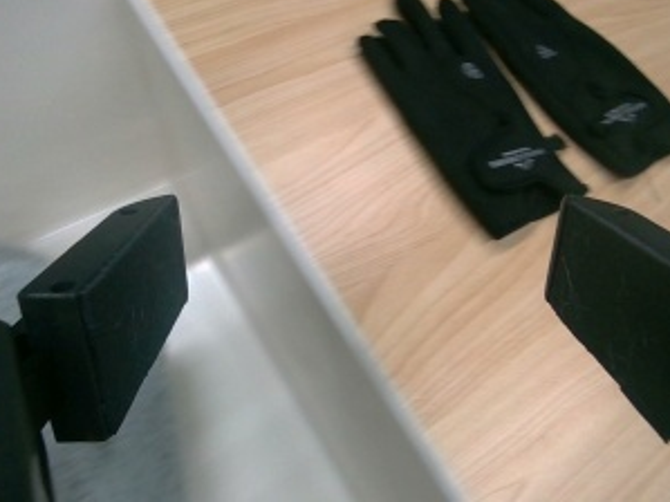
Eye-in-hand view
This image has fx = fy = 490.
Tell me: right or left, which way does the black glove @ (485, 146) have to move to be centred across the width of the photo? left
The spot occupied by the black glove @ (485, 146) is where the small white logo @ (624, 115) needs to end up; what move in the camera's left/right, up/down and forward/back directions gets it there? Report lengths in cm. 11.6 cm to the left, 3.1 cm down, 3.9 cm back
